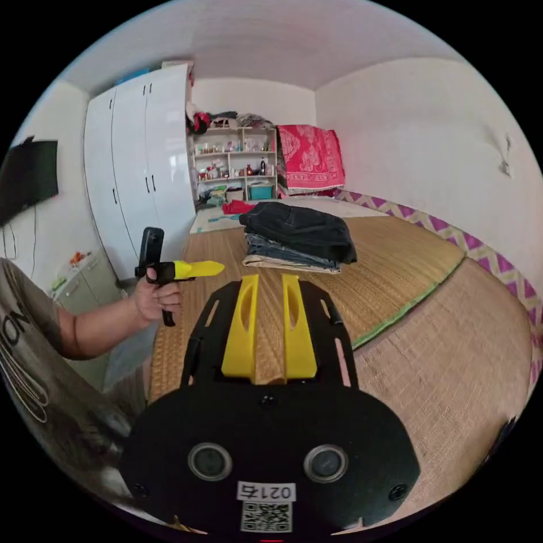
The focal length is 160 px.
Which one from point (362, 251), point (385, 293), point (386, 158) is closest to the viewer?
point (385, 293)

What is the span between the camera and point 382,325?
0.425 m

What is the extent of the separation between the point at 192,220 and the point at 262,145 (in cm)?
173.2

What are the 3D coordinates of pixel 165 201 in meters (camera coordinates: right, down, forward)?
(-1.347, -0.901, 1.716)

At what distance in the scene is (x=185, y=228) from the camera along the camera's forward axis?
197.1cm

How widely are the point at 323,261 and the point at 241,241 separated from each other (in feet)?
1.785

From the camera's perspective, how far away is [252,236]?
68.6 cm

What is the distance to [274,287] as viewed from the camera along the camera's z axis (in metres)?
0.604

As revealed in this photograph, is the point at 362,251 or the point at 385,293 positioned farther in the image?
the point at 362,251

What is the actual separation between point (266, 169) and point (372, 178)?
1.688 metres

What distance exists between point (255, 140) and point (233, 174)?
697 millimetres

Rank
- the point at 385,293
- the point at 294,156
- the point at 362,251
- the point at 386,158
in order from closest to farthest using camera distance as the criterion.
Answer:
the point at 385,293, the point at 362,251, the point at 386,158, the point at 294,156

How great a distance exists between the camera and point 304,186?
233.8 cm

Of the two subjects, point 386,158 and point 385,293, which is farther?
point 386,158

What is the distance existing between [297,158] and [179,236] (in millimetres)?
2086

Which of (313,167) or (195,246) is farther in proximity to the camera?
(313,167)

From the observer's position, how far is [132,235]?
1.759 m

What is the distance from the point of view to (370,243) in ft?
3.120

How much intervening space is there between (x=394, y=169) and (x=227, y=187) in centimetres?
254.4

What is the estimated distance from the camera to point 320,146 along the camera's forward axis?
2.133 meters

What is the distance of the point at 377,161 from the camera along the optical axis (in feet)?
5.527

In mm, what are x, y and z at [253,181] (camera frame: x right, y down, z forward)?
(-304, -1559, 2570)

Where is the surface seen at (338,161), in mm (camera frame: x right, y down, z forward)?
(1128, -1861, 2259)
